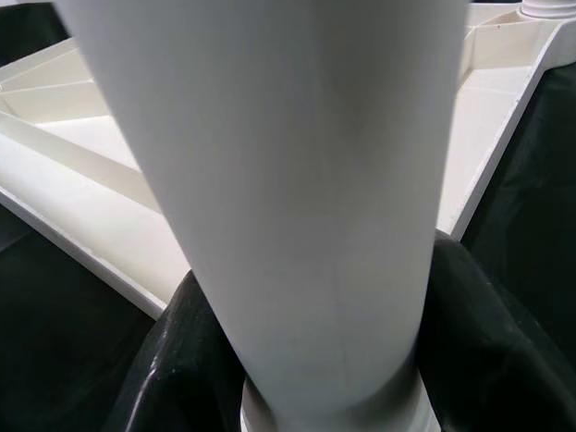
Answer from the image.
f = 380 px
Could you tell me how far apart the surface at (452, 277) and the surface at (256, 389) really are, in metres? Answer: 0.038 metres
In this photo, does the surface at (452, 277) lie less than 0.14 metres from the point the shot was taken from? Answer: Yes
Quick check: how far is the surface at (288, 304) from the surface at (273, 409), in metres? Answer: 0.025 metres
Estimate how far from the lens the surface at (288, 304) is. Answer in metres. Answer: 0.053 metres
